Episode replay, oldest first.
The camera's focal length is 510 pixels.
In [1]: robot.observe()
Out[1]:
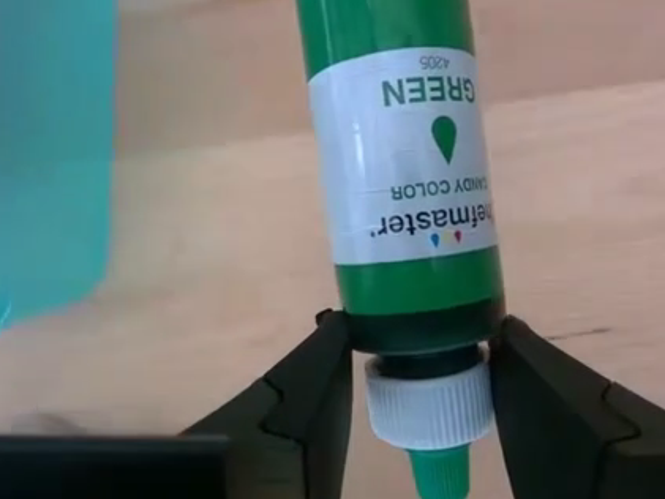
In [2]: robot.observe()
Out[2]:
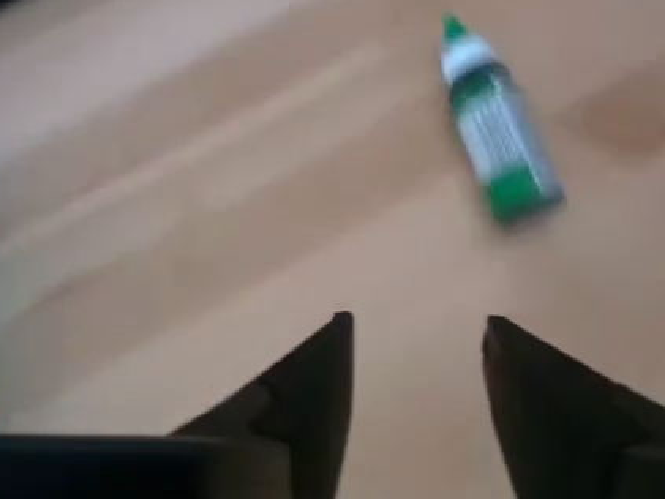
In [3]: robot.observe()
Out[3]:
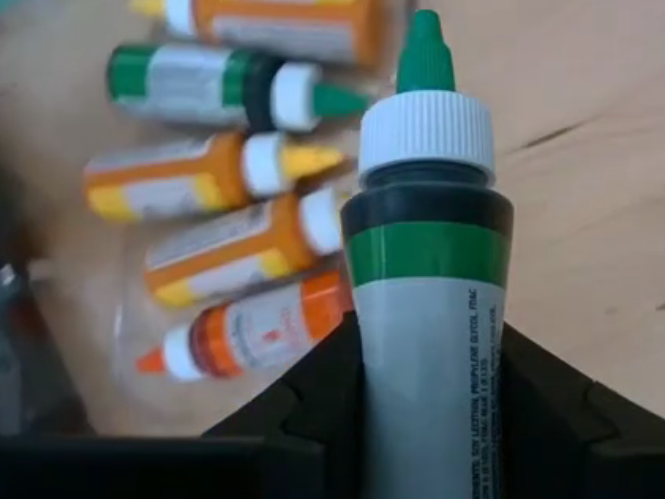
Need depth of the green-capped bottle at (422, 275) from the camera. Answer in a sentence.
Seen from the camera, the green-capped bottle at (422, 275) lies at a depth of 0.082 meters.
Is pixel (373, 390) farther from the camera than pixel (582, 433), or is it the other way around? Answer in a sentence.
Of pixel (373, 390) and pixel (582, 433), the camera is farther from pixel (373, 390).
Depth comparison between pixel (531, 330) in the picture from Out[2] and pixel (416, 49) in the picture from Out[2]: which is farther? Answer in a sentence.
Seen from the camera, of pixel (531, 330) in the picture from Out[2] and pixel (416, 49) in the picture from Out[2] the further one is pixel (416, 49) in the picture from Out[2].
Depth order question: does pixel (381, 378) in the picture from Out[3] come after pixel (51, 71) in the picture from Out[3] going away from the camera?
nope
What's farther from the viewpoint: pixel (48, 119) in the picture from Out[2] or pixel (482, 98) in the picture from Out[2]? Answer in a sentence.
Of pixel (48, 119) in the picture from Out[2] and pixel (482, 98) in the picture from Out[2], the camera is farther from pixel (48, 119) in the picture from Out[2].
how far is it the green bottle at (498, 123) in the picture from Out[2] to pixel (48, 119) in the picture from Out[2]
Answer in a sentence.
From the green bottle at (498, 123) in the picture from Out[2] to pixel (48, 119) in the picture from Out[2] it is 0.258 meters.
